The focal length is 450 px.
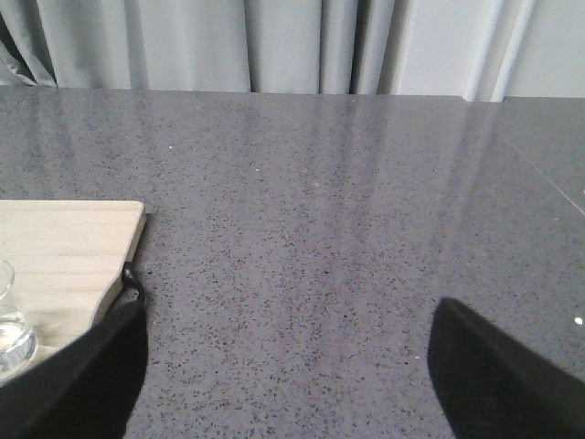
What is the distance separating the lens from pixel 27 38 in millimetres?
641

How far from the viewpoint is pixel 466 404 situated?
10.1cm

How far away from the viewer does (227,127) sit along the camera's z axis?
0.61 metres

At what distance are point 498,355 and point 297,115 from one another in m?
0.60

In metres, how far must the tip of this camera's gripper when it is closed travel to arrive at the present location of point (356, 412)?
0.20

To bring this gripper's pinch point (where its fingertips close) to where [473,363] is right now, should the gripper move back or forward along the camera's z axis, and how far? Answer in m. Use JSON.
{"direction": "back", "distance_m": 0.020}

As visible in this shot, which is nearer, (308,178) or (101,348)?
(101,348)

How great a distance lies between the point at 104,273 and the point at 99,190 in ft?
0.50

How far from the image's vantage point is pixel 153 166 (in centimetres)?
51.8

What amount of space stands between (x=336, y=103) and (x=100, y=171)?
37.0 centimetres

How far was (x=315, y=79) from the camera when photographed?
0.73 metres

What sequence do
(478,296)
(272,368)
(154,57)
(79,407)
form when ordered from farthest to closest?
(154,57), (478,296), (272,368), (79,407)

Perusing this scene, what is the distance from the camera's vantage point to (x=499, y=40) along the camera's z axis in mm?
702

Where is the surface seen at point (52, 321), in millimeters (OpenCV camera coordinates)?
(-166, 76, 308)

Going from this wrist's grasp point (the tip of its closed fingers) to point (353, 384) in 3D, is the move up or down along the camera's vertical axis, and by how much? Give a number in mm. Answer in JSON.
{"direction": "down", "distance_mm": 85}

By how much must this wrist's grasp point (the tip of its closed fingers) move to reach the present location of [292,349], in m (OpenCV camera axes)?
(-0.003, 0.068, 0.204)

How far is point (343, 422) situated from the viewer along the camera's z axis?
28.0 centimetres

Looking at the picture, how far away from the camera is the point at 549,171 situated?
562 mm

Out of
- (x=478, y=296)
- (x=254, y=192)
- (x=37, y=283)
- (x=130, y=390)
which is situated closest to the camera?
(x=130, y=390)

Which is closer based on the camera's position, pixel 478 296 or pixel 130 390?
pixel 130 390

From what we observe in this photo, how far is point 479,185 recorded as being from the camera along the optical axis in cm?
52.5

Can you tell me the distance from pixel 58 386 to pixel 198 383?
0.24 meters

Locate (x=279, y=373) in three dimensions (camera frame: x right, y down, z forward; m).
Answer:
(-0.011, 0.111, 0.305)

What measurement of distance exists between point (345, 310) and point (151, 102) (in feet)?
1.53

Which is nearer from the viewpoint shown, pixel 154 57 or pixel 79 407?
pixel 79 407

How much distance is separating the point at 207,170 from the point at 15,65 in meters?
0.38

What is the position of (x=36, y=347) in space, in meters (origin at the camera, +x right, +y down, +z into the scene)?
(-0.166, 0.088, 0.289)
